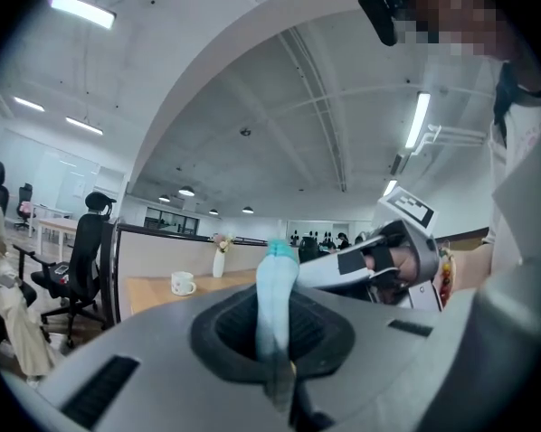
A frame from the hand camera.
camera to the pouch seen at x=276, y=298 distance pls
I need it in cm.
~8.4 centimeters
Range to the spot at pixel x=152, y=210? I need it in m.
~4.706 meters
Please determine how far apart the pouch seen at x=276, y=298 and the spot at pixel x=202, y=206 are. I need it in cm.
~628.1 centimeters
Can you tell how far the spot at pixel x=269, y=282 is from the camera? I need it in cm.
~9.1 centimeters
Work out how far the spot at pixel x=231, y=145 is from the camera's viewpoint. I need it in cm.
~321.7 centimeters
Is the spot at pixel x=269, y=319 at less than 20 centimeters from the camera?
yes
